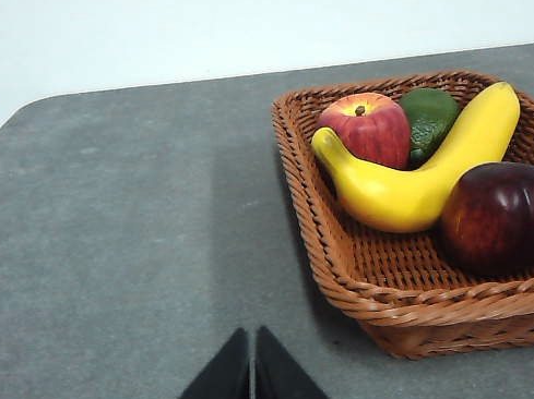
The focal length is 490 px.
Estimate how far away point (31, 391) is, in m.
0.263
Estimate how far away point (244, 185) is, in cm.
43.2
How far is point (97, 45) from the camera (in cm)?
66.7
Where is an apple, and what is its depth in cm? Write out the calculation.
Pixel: (371, 124)
Edges: (322, 112), (410, 137)
Apparent size = sqrt((410 - 322)^2 + (137 - 112)^2) = 91 px
True size: about 6.5 cm
Distance = focal length * true size / apparent size = 490 * 6.5 / 91 = 35.0 cm
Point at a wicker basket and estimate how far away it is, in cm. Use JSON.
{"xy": [420, 306], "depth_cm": 20.5}
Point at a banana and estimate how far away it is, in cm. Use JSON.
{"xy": [395, 201], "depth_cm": 29.8}
